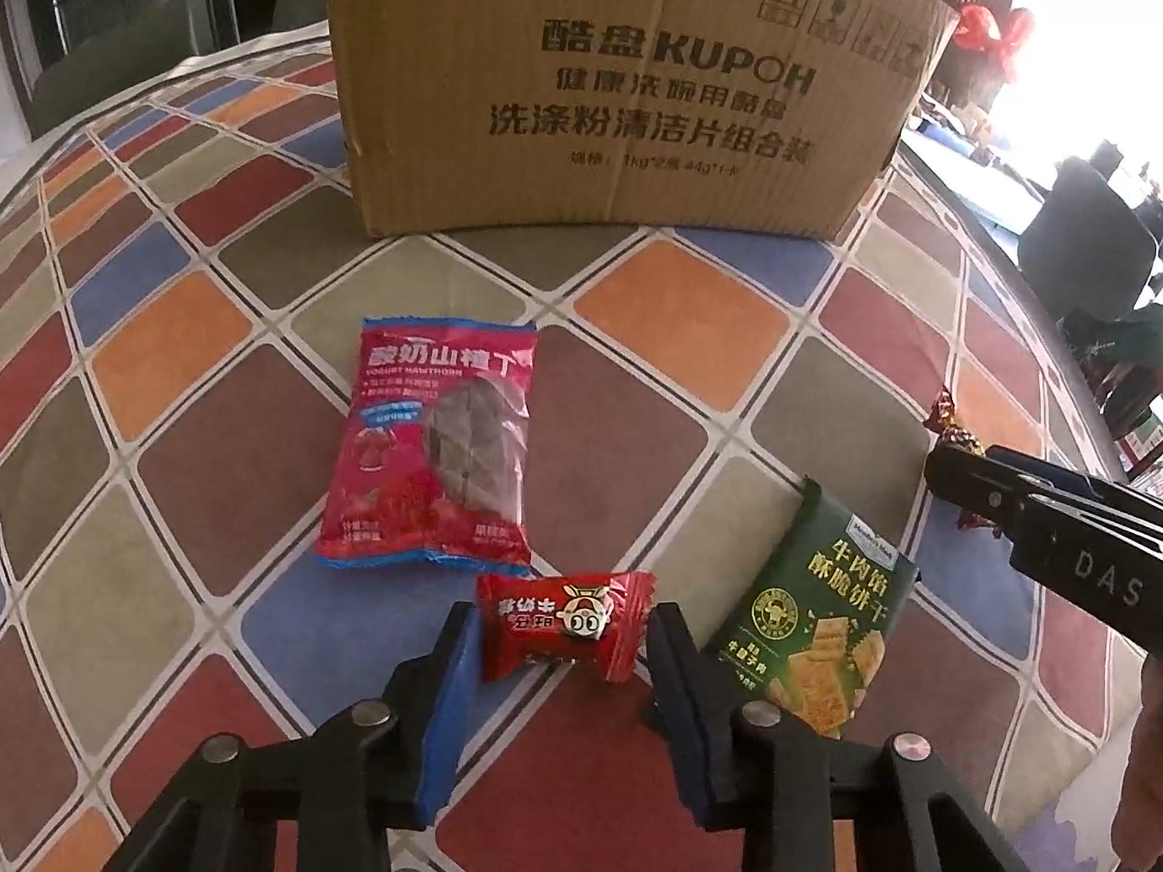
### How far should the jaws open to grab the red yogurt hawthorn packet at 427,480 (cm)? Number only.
5.0

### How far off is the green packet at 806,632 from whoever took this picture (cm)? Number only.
12.4

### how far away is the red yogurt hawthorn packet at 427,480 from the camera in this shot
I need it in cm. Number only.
12.8

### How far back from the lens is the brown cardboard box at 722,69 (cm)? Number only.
13.3

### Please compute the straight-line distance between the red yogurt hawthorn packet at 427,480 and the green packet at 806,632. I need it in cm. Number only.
10.7

